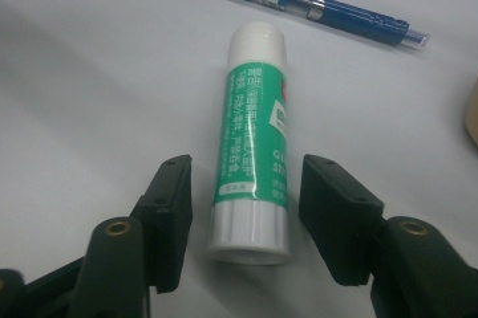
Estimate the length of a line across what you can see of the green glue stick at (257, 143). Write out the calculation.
Actual size ≈ 2.2 cm
Edges: (221, 143), (286, 143)
Apparent size = 286 - 221 = 65 px
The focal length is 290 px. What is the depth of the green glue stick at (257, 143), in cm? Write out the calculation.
Depth = focal length × actual size / apparent size = 290 × 2.2 / 65 = 9.8 cm
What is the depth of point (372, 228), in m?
0.07
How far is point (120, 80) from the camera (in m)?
0.14
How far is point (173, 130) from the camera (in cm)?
12.7
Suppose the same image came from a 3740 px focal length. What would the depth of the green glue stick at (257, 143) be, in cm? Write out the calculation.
Depth = focal length × actual size / apparent size = 3740 × 2.2 / 65 = 126.6 cm
